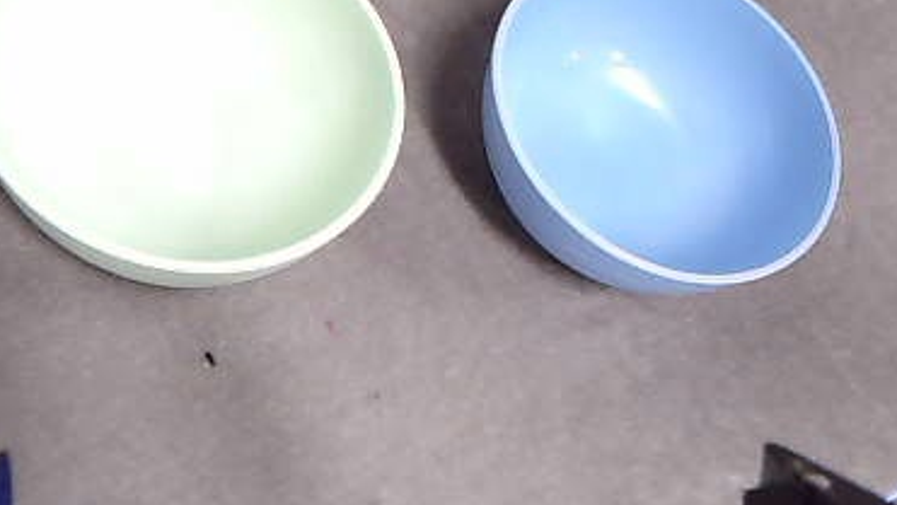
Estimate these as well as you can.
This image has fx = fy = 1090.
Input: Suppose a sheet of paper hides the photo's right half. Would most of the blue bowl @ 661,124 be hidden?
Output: yes
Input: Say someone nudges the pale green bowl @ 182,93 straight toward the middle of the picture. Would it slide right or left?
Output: right
